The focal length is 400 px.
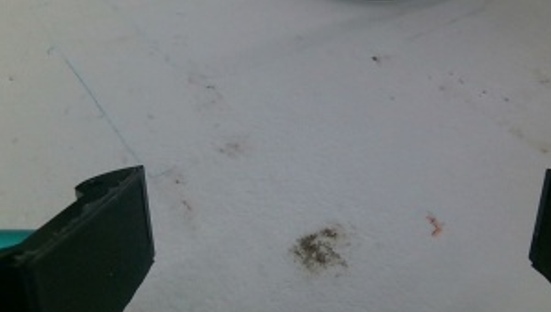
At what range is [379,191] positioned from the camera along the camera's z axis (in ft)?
0.632

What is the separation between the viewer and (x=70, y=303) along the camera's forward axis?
0.207ft

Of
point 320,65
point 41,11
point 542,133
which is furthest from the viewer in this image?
point 41,11

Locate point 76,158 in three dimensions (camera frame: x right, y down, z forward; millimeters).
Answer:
(-100, 1, 208)

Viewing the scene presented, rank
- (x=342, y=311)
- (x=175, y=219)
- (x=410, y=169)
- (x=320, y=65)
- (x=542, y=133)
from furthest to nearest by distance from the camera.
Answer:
1. (x=320, y=65)
2. (x=542, y=133)
3. (x=410, y=169)
4. (x=175, y=219)
5. (x=342, y=311)

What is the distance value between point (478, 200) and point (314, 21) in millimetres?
189

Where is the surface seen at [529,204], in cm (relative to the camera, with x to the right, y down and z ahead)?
(12.5, 2.4, 18.7)

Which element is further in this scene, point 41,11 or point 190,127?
point 41,11

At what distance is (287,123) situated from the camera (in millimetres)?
227

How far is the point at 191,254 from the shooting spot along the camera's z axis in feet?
0.555

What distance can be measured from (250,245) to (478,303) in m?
0.096

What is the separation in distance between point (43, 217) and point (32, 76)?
117mm

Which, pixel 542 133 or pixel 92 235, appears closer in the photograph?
pixel 92 235

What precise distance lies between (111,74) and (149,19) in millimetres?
73

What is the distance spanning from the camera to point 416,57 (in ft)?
0.908

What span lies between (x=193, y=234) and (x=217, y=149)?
5.2cm

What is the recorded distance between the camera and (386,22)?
0.311m

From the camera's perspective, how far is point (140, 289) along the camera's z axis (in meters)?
0.158

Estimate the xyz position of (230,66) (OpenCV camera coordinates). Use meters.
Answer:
(-0.029, -0.058, 0.265)

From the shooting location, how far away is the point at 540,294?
0.509 feet

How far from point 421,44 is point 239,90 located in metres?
0.142

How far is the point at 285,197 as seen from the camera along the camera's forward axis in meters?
0.190

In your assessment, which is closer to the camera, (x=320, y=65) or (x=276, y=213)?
(x=276, y=213)
